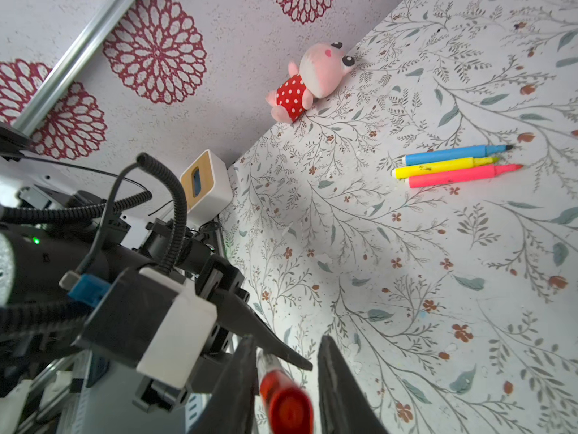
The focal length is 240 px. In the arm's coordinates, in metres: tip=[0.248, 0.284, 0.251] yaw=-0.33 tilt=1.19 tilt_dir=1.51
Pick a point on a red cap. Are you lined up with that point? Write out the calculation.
Red cap: pixel (290, 406)
Spot straight below the gripper: (409, 382)
Offset right in the image ~ 0.000 m
Offset up in the image ~ -0.017 m
Image right, in the arm's axes = (cos(yaw), sin(yaw)) = (cos(-0.33), sin(-0.33)) = (0.946, -0.324)
Image up, in the arm's axes = (-sin(yaw), cos(yaw)) = (0.324, 0.946)
Move = offset right * image right + offset up * image up = 0.000 * (0.946, -0.324) + (-0.017) * (0.324, 0.946) = (-0.006, -0.016) m
New position = tip + move = (0.248, 0.284) + (-0.006, -0.016) = (0.242, 0.268) m
Length of the move = sqrt((-0.006)**2 + (-0.016)**2) = 0.017 m
Lined up (within 0.02 m)? 0.017 < 0.02, so yes
